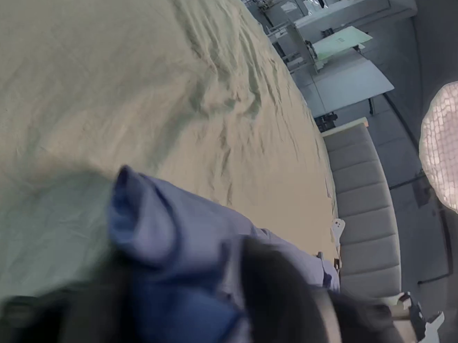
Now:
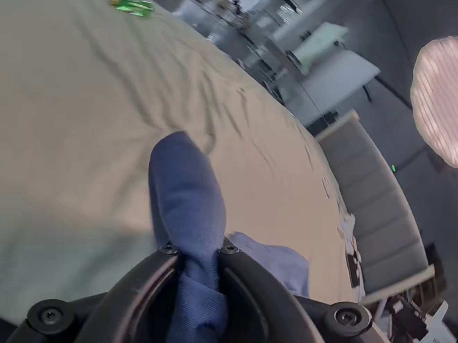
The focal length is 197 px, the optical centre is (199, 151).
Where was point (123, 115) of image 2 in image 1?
[168, 33]
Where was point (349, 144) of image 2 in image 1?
[354, 148]
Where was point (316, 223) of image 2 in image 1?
[320, 220]
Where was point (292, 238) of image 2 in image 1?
[306, 232]
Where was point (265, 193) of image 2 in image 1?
[292, 176]
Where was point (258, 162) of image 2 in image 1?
[287, 140]
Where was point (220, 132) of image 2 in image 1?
[261, 94]
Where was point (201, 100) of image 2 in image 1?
[244, 54]
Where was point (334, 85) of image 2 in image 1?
[344, 88]
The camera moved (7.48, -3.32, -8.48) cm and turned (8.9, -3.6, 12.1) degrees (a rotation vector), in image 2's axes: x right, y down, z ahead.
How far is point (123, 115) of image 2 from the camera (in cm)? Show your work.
Same point in image 1: (168, 33)
Lens distortion: too large to triangulate
Estimated depth ≈ 29.3 cm
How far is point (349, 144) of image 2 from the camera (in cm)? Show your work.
Same point in image 1: (354, 148)
Lens distortion: too large to triangulate
Estimated depth ≈ 107.9 cm
